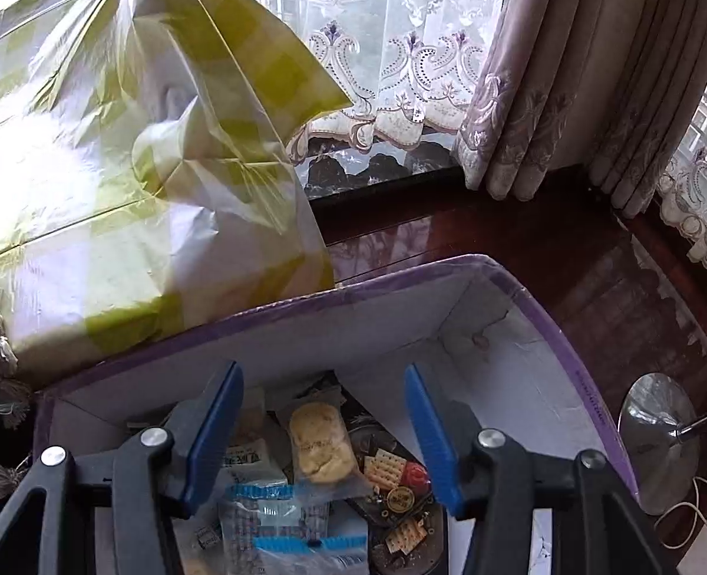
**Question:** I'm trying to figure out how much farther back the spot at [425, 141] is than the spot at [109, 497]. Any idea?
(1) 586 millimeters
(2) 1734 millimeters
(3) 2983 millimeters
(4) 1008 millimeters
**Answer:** (4)

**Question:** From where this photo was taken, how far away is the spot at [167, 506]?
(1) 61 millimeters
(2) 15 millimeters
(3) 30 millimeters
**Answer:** (1)

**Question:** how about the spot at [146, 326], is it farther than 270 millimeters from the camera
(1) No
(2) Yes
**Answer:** (1)

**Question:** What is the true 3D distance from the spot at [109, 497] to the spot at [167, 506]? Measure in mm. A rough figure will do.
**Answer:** 15 millimeters.

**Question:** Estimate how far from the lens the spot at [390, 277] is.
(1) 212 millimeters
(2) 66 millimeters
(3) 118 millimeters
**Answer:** (1)

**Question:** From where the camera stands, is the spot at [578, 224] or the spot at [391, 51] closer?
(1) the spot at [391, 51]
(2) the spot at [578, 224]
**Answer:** (1)

